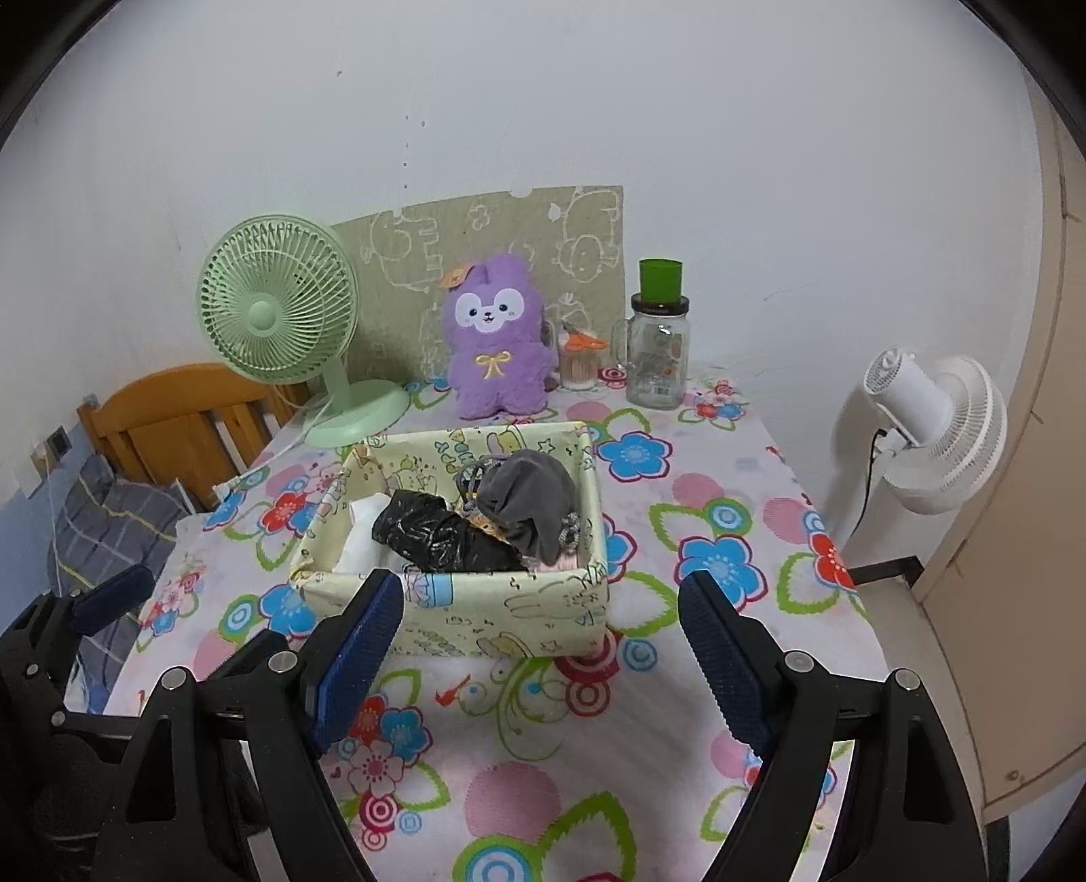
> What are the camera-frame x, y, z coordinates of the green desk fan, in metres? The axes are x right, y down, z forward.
(-0.283, -0.179, 0.360)
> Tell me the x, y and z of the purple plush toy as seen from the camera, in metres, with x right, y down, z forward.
(-0.060, -0.183, 0.502)
